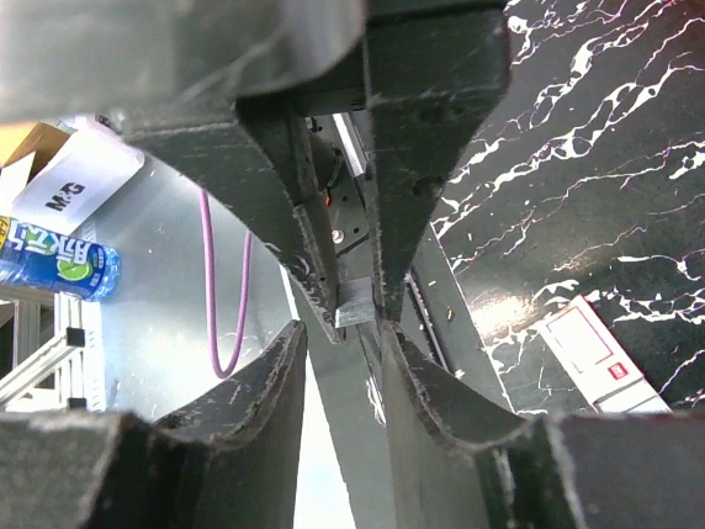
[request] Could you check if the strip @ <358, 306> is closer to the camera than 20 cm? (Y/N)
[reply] Y
